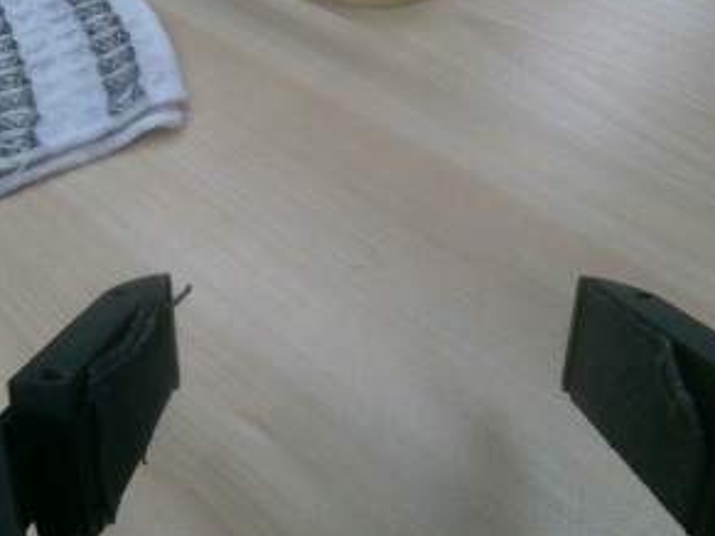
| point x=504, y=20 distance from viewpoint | 19.9cm |
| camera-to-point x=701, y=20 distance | 20.2cm |
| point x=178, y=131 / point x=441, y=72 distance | 9.0cm |
